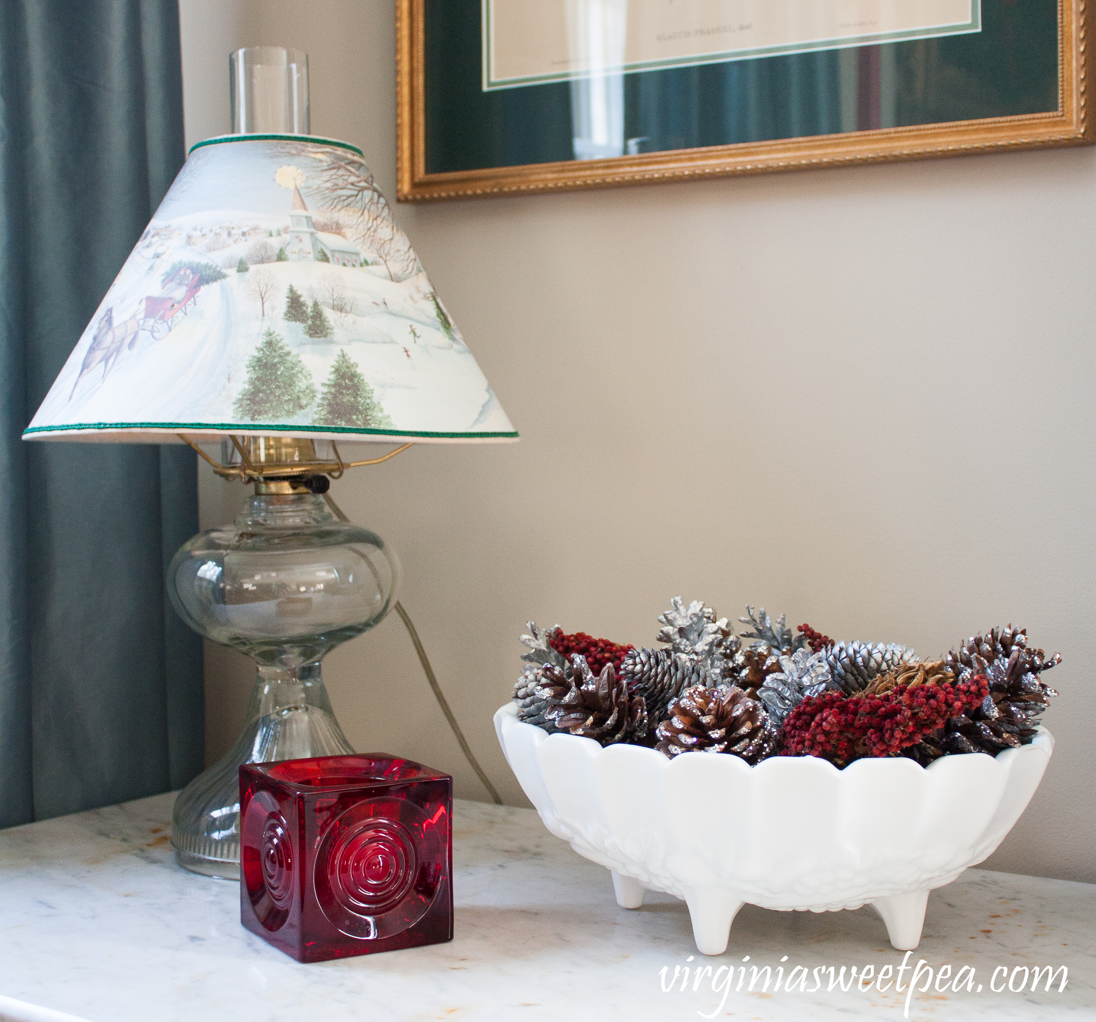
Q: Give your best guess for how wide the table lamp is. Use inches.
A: around 10.5 inches
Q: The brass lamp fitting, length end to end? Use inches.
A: around 5.5 inches
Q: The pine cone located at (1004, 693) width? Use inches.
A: around 2.3 inches
